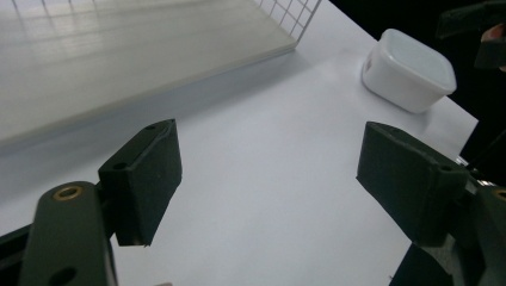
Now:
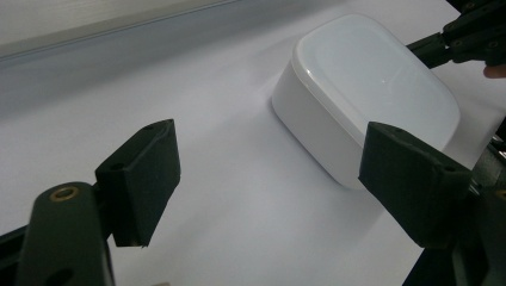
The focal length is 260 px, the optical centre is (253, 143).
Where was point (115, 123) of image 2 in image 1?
hidden
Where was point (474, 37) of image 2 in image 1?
moved
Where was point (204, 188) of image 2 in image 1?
[188, 247]
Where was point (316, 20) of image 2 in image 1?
[287, 86]
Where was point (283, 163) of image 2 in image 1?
[257, 219]
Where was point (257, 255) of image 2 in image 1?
out of view
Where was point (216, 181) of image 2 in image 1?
[198, 240]
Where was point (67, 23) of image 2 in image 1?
[74, 108]
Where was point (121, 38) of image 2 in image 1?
[118, 116]
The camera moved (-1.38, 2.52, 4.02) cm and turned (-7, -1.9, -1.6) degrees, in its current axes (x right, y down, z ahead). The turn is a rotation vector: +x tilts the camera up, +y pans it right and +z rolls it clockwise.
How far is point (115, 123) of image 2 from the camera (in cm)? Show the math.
Same point in image 1: hidden, so can't triangulate
Depth by eye ≈ 18.0 cm
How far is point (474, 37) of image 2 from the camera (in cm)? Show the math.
Same point in image 1: it moved, so can't triangulate
Depth by eye ≈ 21.1 cm
